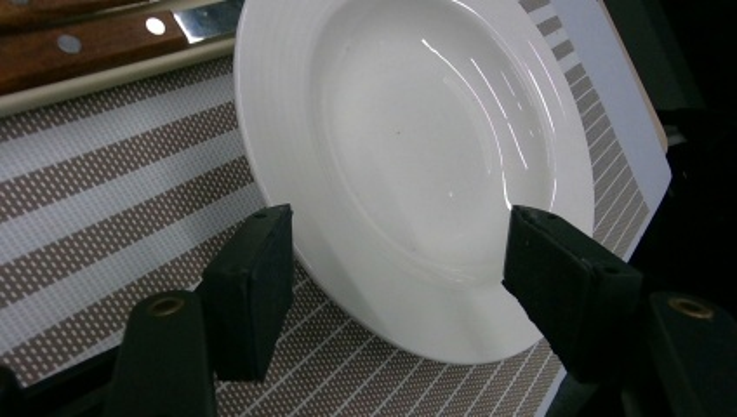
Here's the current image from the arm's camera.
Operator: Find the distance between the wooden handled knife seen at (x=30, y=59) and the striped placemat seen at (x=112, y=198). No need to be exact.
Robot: about 45 mm
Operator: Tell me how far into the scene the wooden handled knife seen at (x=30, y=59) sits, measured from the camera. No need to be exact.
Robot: about 111 mm
